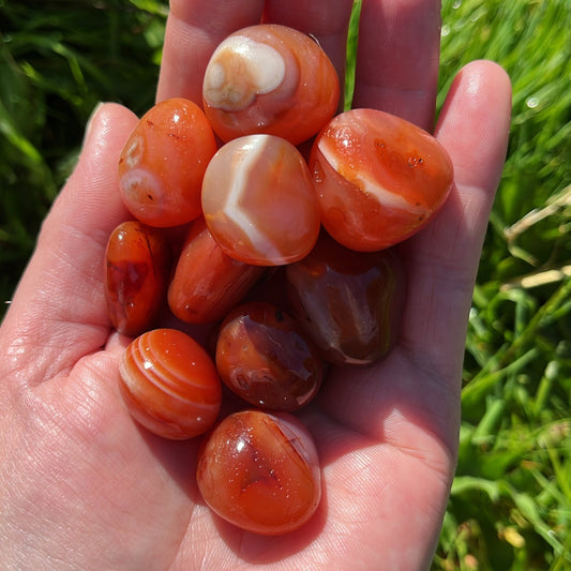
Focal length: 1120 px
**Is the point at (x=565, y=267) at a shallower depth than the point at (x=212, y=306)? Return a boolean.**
False

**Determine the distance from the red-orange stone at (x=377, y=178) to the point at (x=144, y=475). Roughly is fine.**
About 7cm

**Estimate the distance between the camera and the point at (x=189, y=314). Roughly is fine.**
About 23cm

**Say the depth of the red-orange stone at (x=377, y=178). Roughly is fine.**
About 22cm

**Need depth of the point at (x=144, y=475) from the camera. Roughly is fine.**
About 22cm

